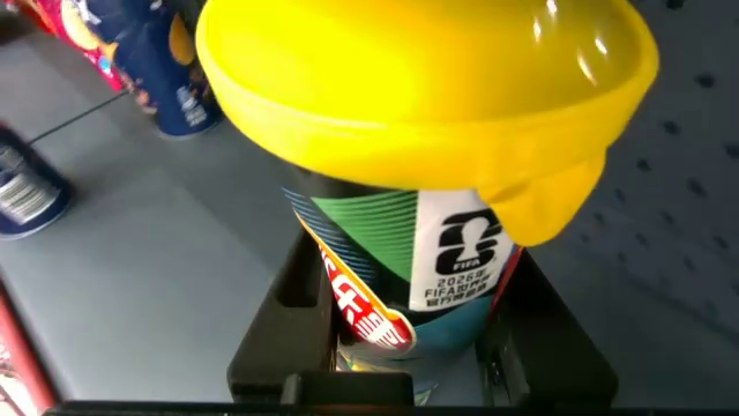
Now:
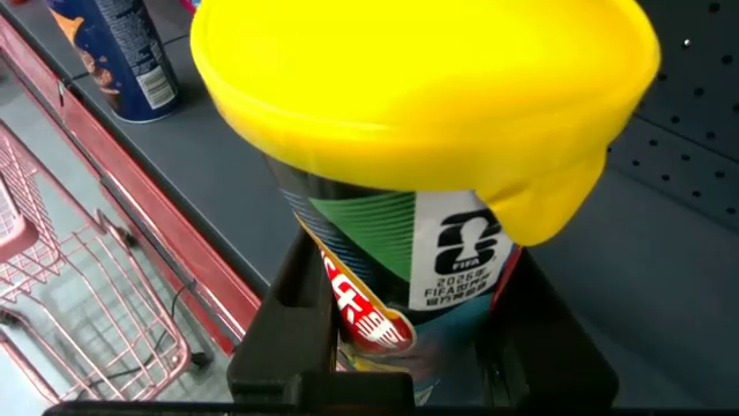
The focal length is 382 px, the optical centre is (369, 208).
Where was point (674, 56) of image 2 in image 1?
[643, 134]
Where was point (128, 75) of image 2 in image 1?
out of view
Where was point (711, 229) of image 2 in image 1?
[722, 352]
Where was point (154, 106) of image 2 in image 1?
[23, 220]
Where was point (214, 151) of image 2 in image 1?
[87, 274]
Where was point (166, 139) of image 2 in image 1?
[35, 260]
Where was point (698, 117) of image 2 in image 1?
[685, 210]
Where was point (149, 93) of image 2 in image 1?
[13, 207]
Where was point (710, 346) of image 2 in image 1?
out of view
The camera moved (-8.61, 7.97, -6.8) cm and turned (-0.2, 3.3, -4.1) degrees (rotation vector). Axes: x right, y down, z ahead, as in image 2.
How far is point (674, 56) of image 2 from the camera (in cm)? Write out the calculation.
Same point in image 1: (643, 134)
Lens distortion: small
With the camera's turn undone = (643, 134) rotated by (0.2, -3.3, 4.1) degrees = (616, 154)
Parallax in y = 154 - 56 = 98 px
Pixels from centre = 154 - 208 = -54 px
Depth = (focal length * move down - pixels from centre * move ahead) / parallax = (382 * 7.97 - (-54) * (-6.8)) / 98 = (3044.54 - 367.2) / 98 = 2677.34 / 98 = 27.3 cm
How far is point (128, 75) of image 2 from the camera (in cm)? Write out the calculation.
Same point in image 1: out of view, so can't triangulate
Depth by eye ~ 30.9 cm
